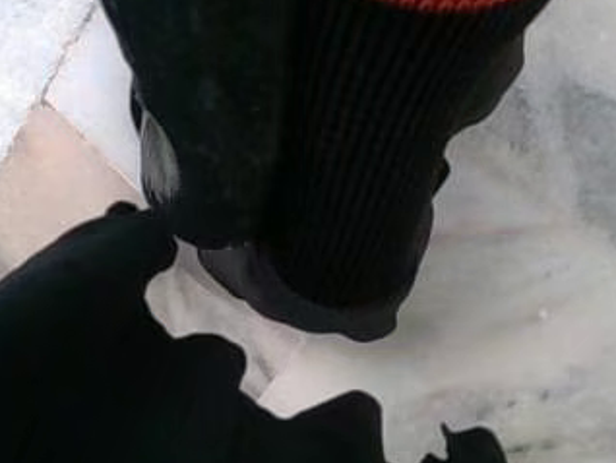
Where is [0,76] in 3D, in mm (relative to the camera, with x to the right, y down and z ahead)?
(-253, -128, 631)

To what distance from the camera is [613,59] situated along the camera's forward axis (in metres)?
0.637

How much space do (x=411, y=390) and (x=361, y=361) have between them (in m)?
0.052

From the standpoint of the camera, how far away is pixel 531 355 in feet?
2.212

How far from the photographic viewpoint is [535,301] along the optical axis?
666mm

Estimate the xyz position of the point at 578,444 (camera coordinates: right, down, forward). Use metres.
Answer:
(0.240, 0.189, 0.691)

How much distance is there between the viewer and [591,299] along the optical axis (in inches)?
26.30

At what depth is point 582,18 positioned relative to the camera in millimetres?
631

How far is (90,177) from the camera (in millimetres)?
642

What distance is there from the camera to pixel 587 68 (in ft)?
2.092

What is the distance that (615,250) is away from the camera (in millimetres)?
662

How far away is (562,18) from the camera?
2.071ft

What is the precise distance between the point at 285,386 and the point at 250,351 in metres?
0.044

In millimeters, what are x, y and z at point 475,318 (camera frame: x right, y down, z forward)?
(142, 74, 667)
